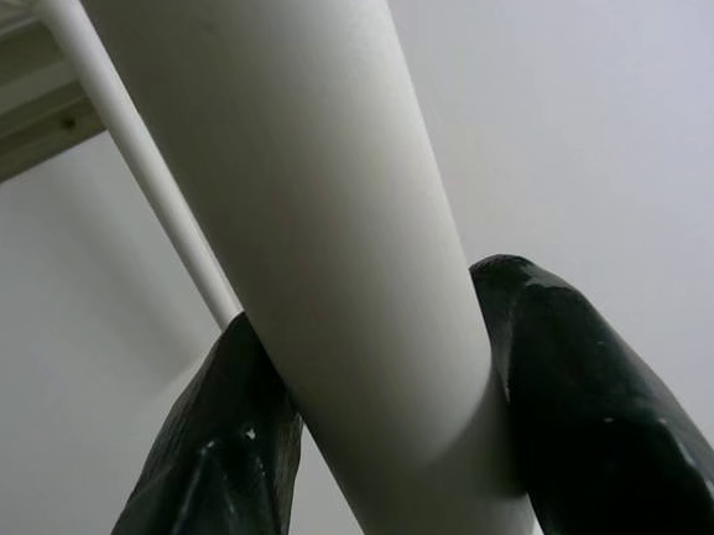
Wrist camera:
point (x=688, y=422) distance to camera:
6.2 centimeters
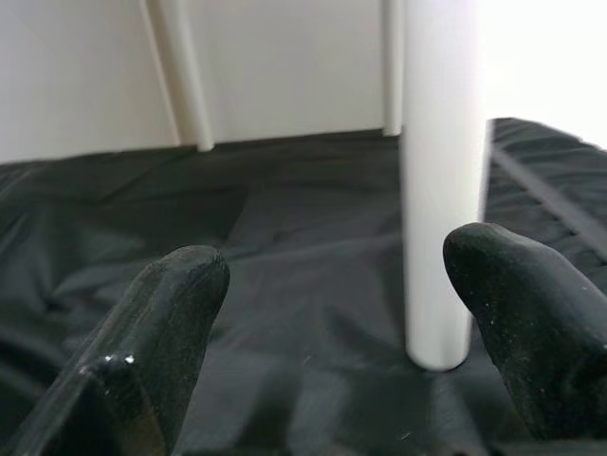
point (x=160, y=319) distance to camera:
6.6 centimeters
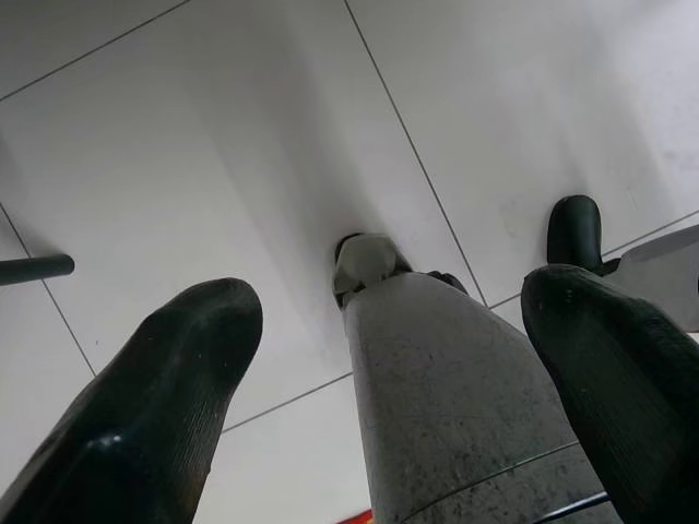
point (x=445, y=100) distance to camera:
59.3 centimeters
